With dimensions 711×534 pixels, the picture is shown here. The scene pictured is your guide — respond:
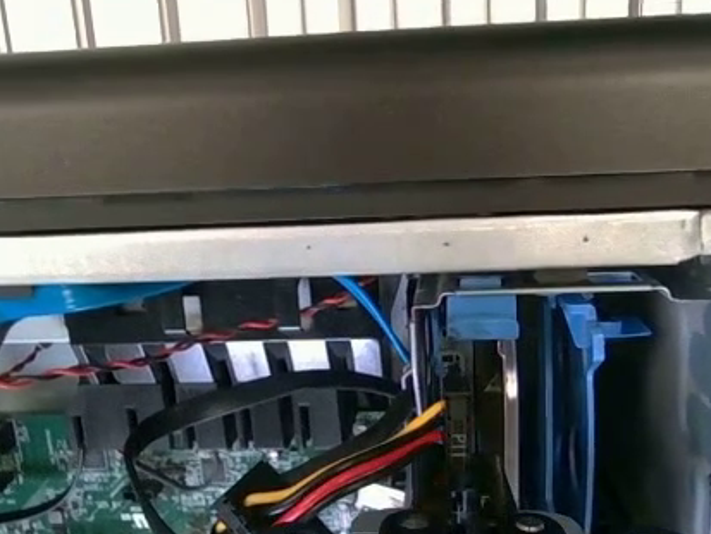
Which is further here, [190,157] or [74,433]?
[74,433]

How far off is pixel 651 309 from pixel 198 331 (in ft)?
0.449

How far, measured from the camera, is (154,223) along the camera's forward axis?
14.7 centimetres

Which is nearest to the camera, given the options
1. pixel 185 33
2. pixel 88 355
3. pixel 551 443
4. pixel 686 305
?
pixel 686 305

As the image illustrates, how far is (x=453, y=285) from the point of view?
0.518 ft

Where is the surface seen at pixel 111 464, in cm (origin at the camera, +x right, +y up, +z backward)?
(-11.9, -9.7, -33.7)

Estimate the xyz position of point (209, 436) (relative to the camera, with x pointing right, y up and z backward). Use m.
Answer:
(-0.052, -0.060, -0.243)

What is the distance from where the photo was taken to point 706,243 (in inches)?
5.18

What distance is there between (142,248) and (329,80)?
0.054 m

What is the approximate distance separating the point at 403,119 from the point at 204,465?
9.72 inches

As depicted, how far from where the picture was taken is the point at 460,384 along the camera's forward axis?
16.1cm

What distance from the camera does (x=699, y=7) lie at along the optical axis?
280 millimetres

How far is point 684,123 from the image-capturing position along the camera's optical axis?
0.416 feet

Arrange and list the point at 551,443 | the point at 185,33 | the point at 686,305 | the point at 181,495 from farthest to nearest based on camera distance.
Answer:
1. the point at 181,495
2. the point at 185,33
3. the point at 551,443
4. the point at 686,305

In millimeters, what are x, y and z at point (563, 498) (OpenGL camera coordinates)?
(64, -71, -202)

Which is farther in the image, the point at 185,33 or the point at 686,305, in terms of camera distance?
the point at 185,33

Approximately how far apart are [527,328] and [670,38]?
91 millimetres

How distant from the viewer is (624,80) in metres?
0.128

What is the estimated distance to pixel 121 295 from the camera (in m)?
0.162

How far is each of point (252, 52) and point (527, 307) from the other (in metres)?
0.102

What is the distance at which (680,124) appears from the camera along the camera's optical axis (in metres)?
0.127

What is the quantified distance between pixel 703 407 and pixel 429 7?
0.205 meters

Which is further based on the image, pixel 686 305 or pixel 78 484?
pixel 78 484
